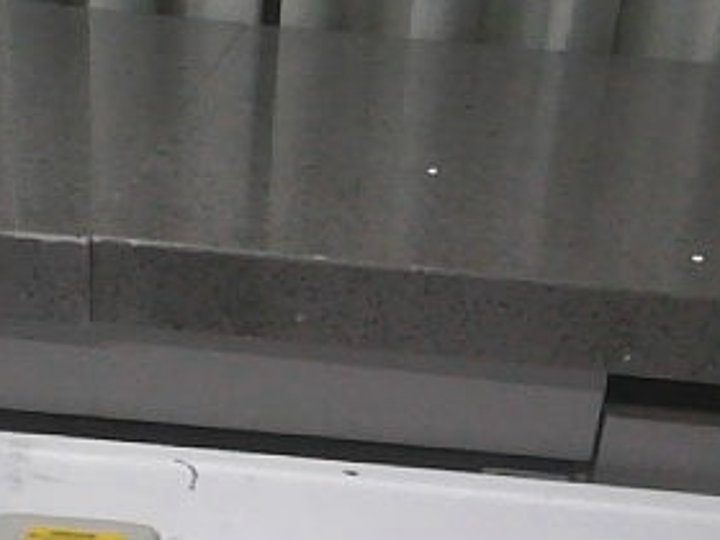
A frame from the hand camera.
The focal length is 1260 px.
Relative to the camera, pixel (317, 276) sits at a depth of 51.9 cm.
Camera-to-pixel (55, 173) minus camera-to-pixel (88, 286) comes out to 8.3 cm.
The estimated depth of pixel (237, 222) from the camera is 55.6 cm.
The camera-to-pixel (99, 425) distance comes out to 56.2 cm.
